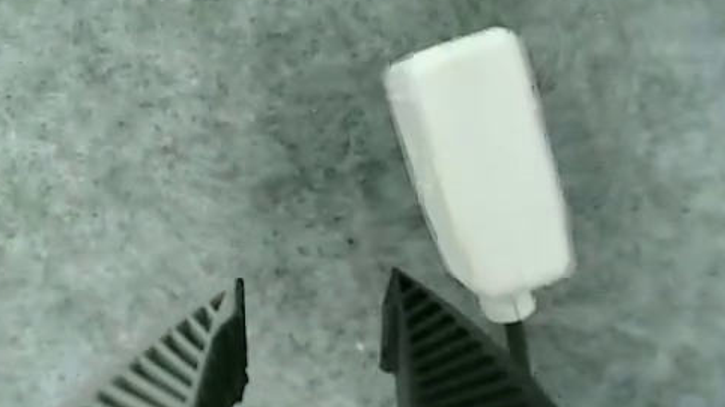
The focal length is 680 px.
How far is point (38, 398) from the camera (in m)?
0.137
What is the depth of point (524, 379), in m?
0.094
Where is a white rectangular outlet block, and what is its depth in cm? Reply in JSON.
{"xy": [482, 167], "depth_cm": 11.7}
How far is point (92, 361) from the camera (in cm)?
13.7
